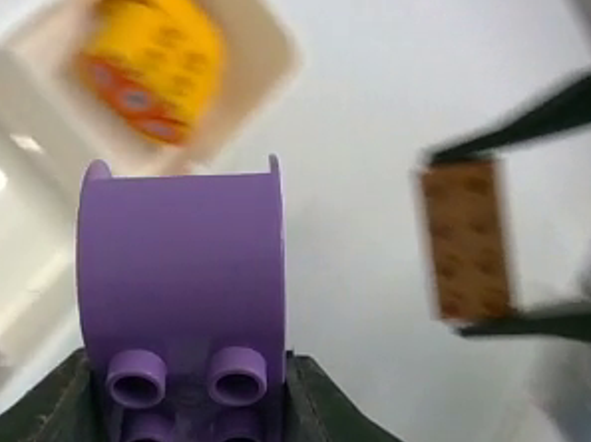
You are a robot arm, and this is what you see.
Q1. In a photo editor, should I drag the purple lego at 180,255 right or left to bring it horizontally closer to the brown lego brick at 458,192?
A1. Right

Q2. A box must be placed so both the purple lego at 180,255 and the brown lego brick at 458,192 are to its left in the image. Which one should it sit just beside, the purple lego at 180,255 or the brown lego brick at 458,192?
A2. The brown lego brick

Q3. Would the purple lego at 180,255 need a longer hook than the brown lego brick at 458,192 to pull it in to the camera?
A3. No

